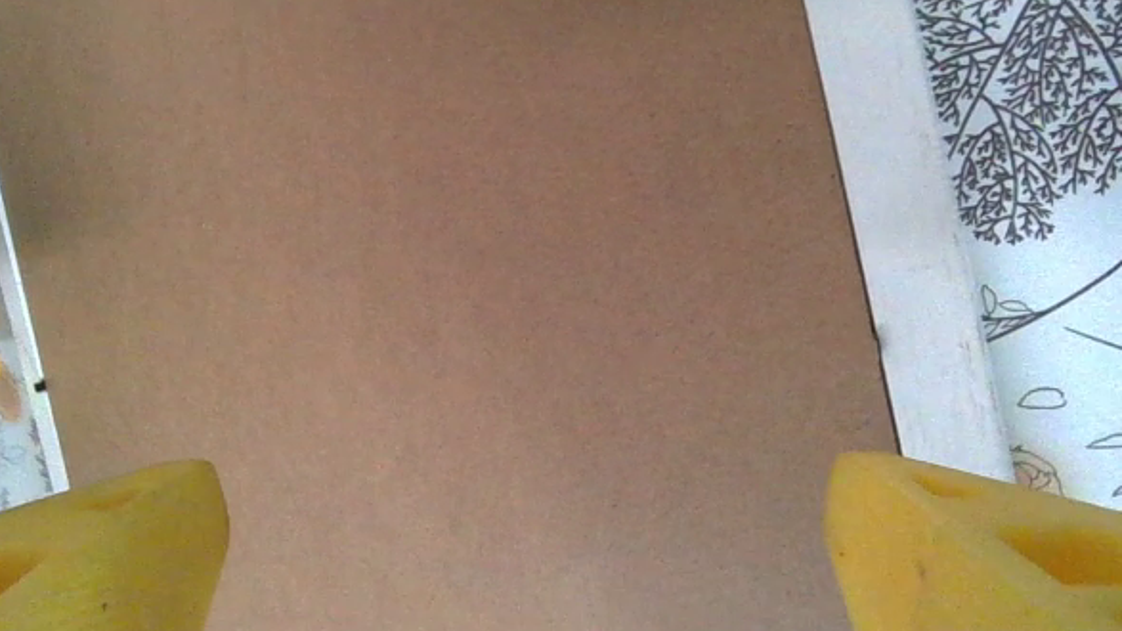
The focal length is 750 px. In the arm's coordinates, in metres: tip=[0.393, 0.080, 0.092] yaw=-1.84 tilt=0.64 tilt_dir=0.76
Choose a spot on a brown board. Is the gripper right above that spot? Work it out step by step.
Brown board: at (402, 88)
Spot straight below the gripper: (721, 332)
Offset right in the image: about -0.084 m
Offset up in the image: about 0.054 m
Image right, in the arm's axes = (cos(yaw), sin(yaw)) = (cos(-1.84), sin(-1.84)) = (-0.266, -0.964)
Image up, in the arm's axes = (-sin(yaw), cos(yaw)) = (0.964, -0.266)
Move = offset right * image right + offset up * image up = -0.084 * (-0.266, -0.964) + 0.054 * (0.964, -0.266) = (0.074, 0.067) m
Goal = tip + move = (0.393, 0.080) + (0.074, 0.067) = (0.467, 0.147) m
Distance to move = sqrt(0.074^2 + 0.067^2) = 0.100 m
Lined up (within 0.02 m)? 0.100 >= 0.02, so no
